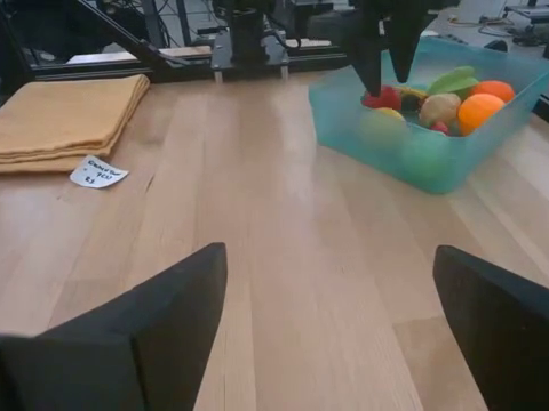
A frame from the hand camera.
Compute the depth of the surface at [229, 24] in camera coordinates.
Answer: 58.2 cm.
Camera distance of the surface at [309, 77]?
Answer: 60.4 cm.
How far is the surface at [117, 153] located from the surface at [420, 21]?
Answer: 37.4 cm.
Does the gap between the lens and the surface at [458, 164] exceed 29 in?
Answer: No.
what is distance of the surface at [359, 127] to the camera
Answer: 37.6 cm.
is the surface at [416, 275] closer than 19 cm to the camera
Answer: No.
